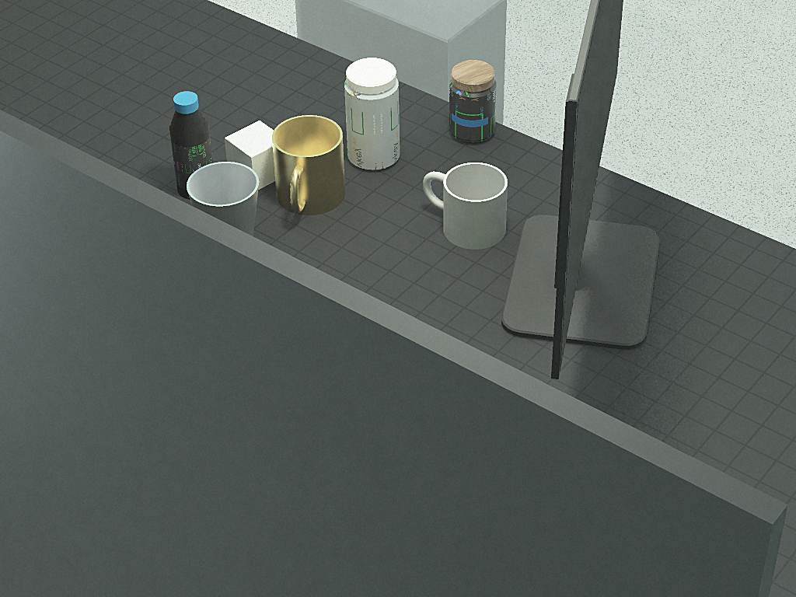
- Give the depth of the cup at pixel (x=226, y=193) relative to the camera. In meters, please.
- Around 2.11 metres
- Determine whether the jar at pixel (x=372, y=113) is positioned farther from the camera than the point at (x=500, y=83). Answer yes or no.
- No
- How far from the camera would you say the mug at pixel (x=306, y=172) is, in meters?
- Around 2.09 metres
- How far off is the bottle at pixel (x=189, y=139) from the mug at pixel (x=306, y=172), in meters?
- Around 0.15 metres
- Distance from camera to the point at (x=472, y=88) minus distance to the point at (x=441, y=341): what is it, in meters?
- Around 1.02 metres
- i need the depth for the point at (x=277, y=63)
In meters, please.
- Around 2.40 metres
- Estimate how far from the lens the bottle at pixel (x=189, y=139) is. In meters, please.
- Around 2.10 metres
